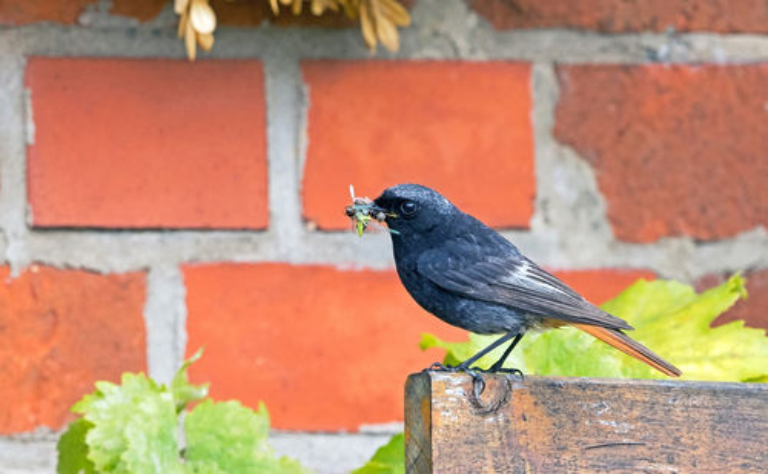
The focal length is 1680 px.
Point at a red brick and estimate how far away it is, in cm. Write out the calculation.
Location: (318, 338)
Edges: (189, 342), (645, 273)
Apparent size = sqrt((645 - 189)^2 + (342 - 273)^2) = 461 px
Real size ≈ 22.5 cm
Depth = focal length * real size / apparent size = 1680 * 22.5 / 461 = 82.0 cm
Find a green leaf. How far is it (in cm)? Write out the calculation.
Location: (131, 427)
Edges: (96, 384), (171, 471)
Apparent size = sqrt((171 - 96)^2 + (471 - 384)^2) = 115 px
Real size ≈ 4.8 cm
Depth = focal length * real size / apparent size = 1680 * 4.8 / 115 = 70.1 cm
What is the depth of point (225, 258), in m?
0.81
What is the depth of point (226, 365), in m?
0.81
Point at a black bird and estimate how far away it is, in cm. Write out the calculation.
Location: (486, 276)
Edges: (369, 212), (676, 375)
Apparent size = sqrt((676 - 369)^2 + (375 - 212)^2) = 348 px
Real size ≈ 14.5 cm
Depth = focal length * real size / apparent size = 1680 * 14.5 / 348 = 70.0 cm
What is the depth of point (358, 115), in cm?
83.2
